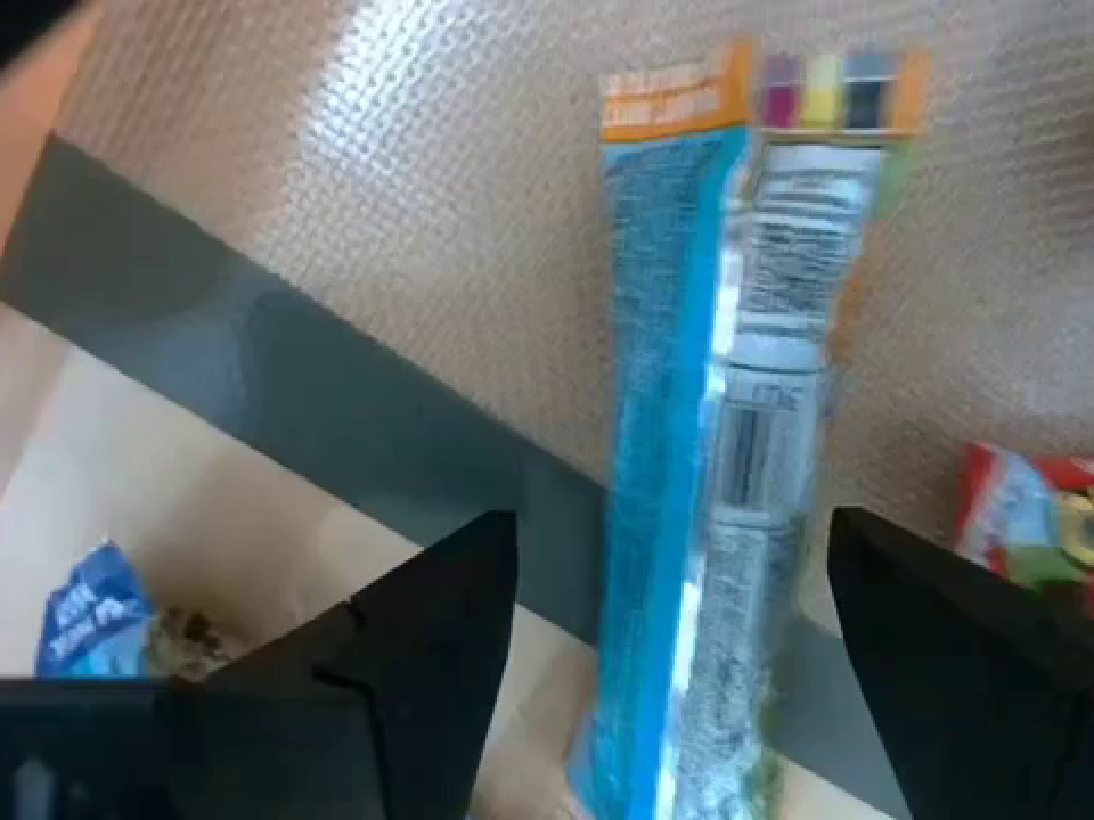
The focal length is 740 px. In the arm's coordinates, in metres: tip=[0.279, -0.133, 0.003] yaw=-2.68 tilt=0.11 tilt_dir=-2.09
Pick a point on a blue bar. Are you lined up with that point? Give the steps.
Blue bar: pixel (721, 433)
Where the gripper would land: (680, 546)
Error right in the image ≈ 0.004 m
Error up in the image ≈ 0.020 m
Image right, in the arm's axes = (cos(yaw), sin(yaw)) = (cos(-2.68), sin(-2.68)) = (-0.895, -0.445)
Image up, in the arm's axes = (-sin(yaw), cos(yaw)) = (0.445, -0.895)
Move = error right · image right + error up · image up = 0.004 · (-0.895, -0.445) + 0.020 · (0.445, -0.895) = (0.005, -0.020) m
New position = tip + move = (0.279, -0.133) + (0.005, -0.020) = (0.284, -0.153) m
Distance to move = √(0.005² + (-0.020)²) = 0.021 m
Lined up (within 0.02 m)? 0.021 ≥ 0.02, so no
